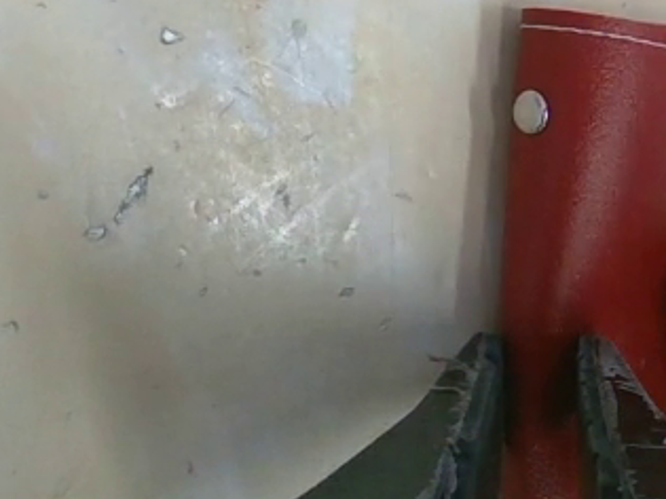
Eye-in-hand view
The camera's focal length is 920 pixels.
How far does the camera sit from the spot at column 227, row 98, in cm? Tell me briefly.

The estimated depth of the spot at column 227, row 98 from the camera is 12.7 centimeters.

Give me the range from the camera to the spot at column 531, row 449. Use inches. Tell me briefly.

In camera coordinates, the spot at column 531, row 449 has a depth of 5.7 inches.

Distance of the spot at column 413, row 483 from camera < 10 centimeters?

yes

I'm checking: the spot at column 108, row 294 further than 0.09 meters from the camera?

yes

